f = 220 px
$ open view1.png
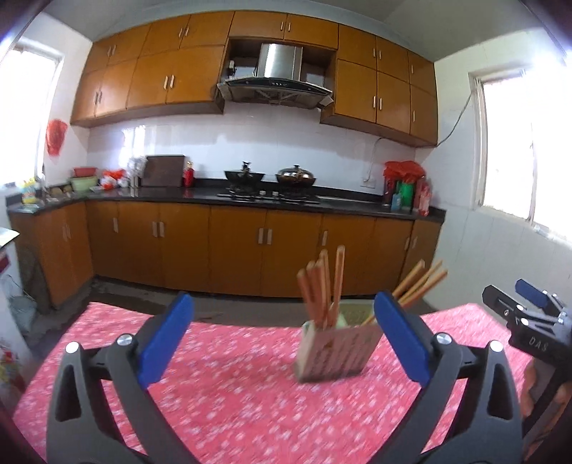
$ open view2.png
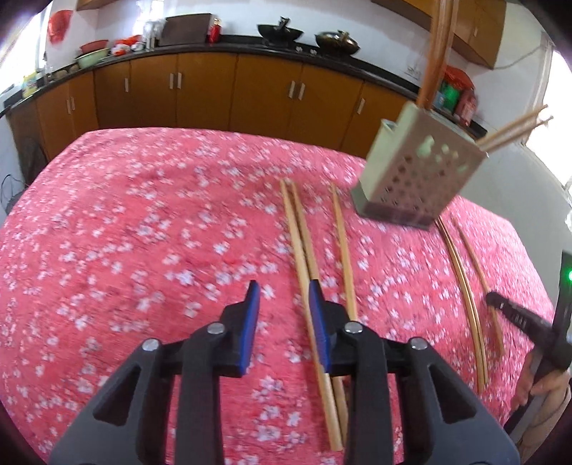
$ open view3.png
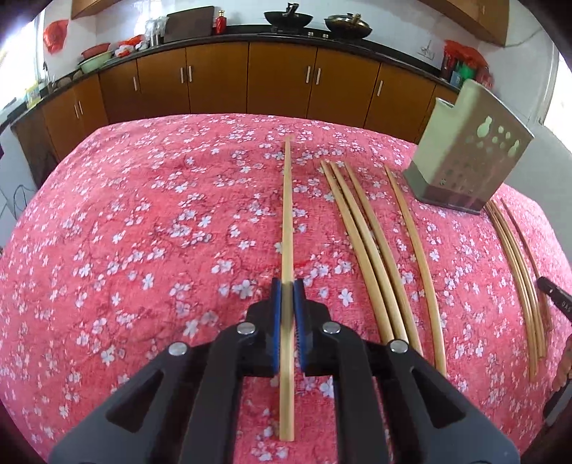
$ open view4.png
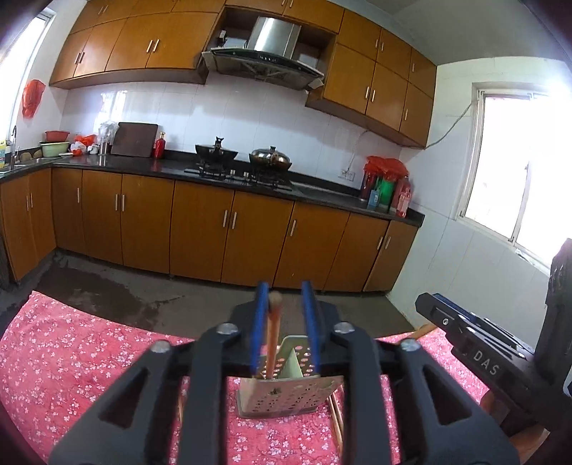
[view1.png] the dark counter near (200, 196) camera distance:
1.44 m
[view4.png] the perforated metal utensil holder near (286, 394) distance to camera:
0.22 m
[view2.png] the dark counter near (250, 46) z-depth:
0.94 m
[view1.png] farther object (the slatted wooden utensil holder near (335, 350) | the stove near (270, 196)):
the stove
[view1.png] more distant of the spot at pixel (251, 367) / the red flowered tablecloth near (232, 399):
the spot at pixel (251, 367)
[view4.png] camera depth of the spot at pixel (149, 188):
1.16 m
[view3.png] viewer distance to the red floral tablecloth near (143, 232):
0.14 m
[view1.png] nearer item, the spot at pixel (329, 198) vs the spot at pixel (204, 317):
the spot at pixel (204, 317)
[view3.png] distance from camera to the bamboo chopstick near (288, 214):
0.17 m
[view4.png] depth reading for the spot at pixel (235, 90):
1.53 m
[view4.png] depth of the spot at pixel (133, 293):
1.17 m
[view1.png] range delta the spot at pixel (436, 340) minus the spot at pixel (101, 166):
-1.62 m
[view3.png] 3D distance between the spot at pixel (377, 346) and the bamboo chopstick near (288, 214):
0.12 m
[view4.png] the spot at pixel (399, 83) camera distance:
1.40 m
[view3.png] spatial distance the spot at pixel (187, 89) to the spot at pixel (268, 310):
1.50 m
